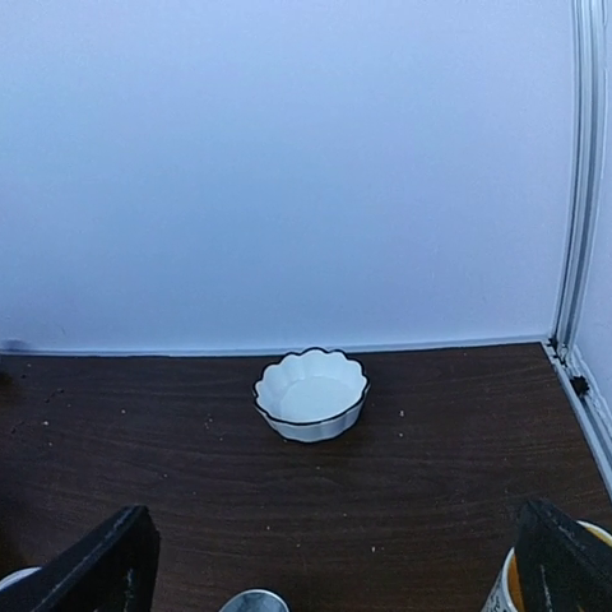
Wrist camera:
the bowl seen at (x=310, y=395) offset from fingertips along pointing direction: 38.0 cm
L/R offset from the gripper to the bowl seen at (x=310, y=395): left: 2.6 cm
